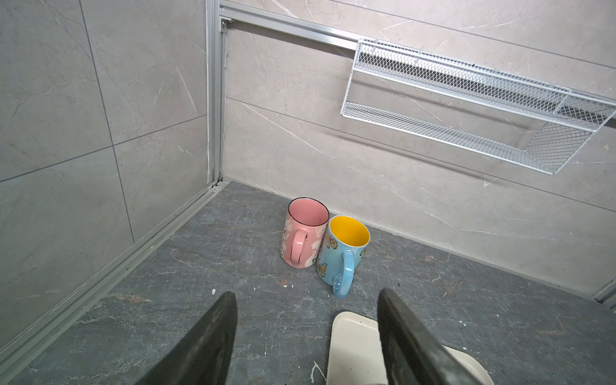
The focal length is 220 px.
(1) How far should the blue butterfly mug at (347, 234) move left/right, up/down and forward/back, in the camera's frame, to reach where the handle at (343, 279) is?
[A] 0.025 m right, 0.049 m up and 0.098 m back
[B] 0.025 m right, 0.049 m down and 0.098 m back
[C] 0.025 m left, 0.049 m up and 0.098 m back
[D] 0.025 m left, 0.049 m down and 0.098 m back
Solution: D
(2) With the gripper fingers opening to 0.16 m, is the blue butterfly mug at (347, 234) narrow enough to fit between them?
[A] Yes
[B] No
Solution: A
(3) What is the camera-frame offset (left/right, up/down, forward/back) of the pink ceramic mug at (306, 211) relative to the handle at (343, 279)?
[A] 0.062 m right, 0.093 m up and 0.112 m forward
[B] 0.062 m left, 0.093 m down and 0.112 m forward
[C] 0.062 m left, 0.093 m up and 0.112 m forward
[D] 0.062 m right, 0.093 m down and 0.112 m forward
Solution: C
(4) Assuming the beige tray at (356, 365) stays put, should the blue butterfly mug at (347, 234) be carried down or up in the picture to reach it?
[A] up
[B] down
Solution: B
